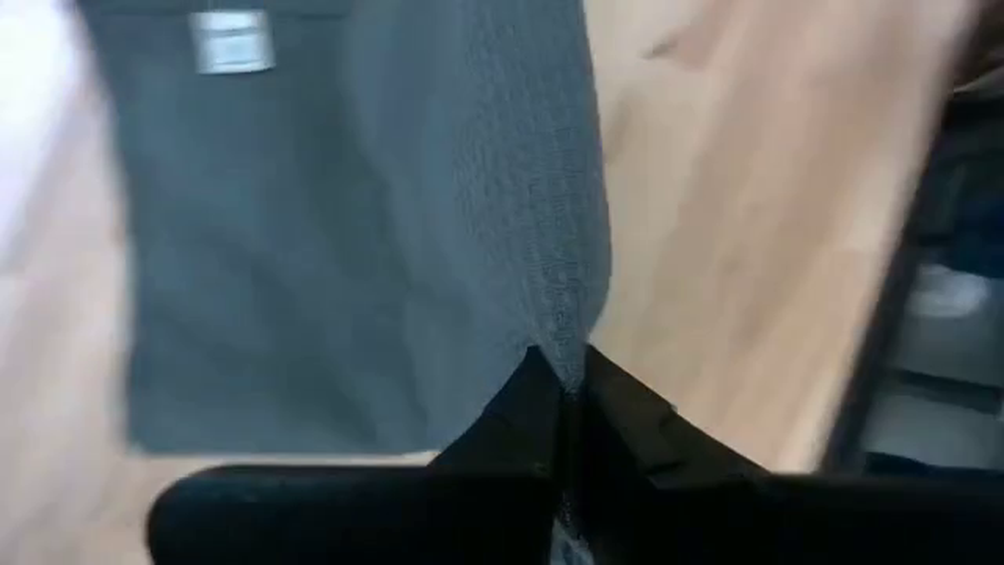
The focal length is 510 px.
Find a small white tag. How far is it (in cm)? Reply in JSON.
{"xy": [231, 36], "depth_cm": 25.1}
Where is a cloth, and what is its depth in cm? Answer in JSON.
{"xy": [371, 233], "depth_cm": 25.1}
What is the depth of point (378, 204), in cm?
25.0
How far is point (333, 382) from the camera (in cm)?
24.9
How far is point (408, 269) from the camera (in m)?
0.248
